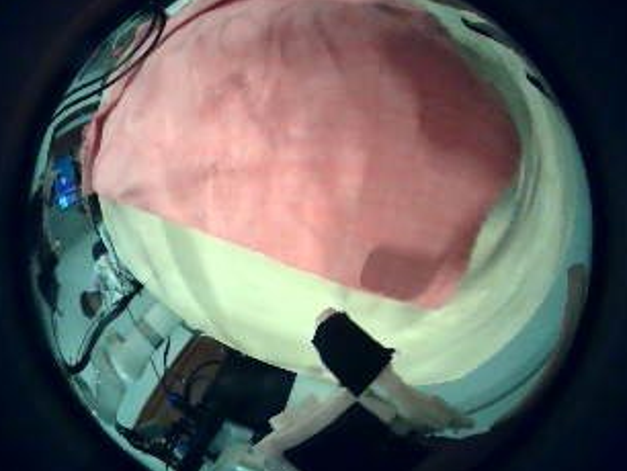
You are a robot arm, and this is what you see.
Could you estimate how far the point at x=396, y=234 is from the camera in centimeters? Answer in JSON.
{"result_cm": 7.6}
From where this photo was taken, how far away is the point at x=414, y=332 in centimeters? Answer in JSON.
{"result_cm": 11.0}
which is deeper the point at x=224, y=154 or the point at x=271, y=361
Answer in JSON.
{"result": "point at x=271, y=361"}
